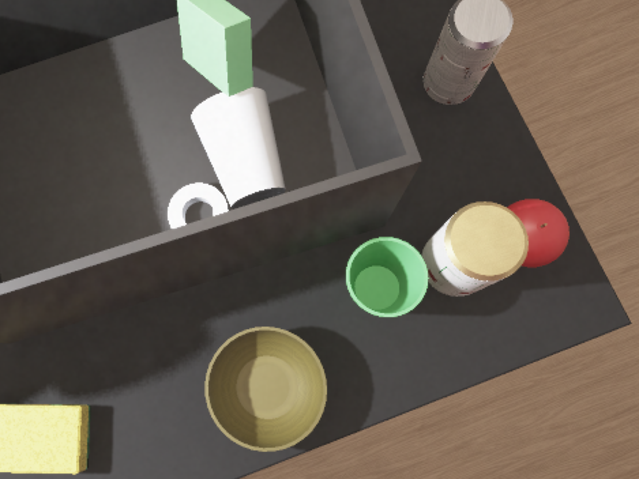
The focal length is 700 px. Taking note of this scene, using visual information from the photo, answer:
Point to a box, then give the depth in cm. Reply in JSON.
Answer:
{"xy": [215, 38], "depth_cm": 61.0}

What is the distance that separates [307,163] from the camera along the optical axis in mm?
721

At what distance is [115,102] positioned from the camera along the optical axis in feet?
2.389

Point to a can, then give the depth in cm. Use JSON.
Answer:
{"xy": [466, 46], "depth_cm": 61.3}

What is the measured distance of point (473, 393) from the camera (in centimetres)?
148.8

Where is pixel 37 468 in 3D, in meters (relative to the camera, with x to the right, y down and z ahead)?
(-0.263, 0.216, 0.626)

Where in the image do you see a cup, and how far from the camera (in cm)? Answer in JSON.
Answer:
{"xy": [387, 276], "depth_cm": 70.0}

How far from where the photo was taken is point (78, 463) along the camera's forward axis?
2.067ft

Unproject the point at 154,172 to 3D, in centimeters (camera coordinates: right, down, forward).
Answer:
(-17.3, -7.1, 71.5)

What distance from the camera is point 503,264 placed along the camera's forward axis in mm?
586

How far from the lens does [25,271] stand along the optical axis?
2.267 feet

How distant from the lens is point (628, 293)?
5.042ft

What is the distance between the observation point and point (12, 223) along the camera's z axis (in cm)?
70.0

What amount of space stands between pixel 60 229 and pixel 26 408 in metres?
0.185

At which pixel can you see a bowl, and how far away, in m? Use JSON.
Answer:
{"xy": [266, 388], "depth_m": 0.676}
